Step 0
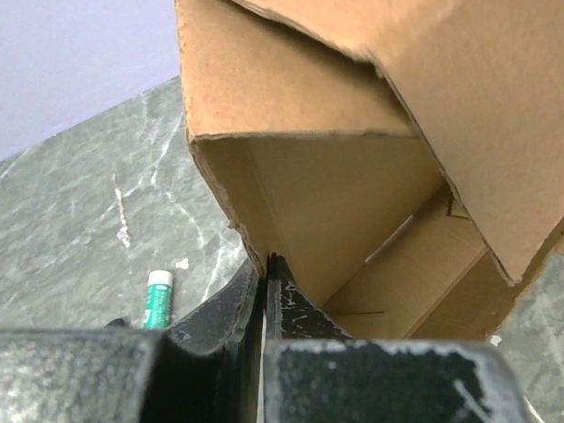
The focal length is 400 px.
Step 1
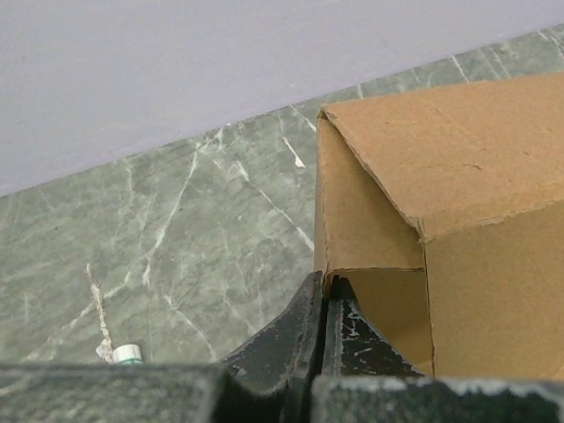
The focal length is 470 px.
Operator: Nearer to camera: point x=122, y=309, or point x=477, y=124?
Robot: point x=477, y=124
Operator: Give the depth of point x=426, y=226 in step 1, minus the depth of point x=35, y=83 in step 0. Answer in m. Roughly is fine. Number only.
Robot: -0.37
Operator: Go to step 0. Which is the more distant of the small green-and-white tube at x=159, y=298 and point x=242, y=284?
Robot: small green-and-white tube at x=159, y=298
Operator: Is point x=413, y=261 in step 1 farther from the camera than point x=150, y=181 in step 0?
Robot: no
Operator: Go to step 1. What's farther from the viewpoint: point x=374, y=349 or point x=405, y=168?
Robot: point x=405, y=168
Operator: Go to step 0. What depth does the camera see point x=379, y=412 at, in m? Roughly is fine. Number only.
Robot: 0.03
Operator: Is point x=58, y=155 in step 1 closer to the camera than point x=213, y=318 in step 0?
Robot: no
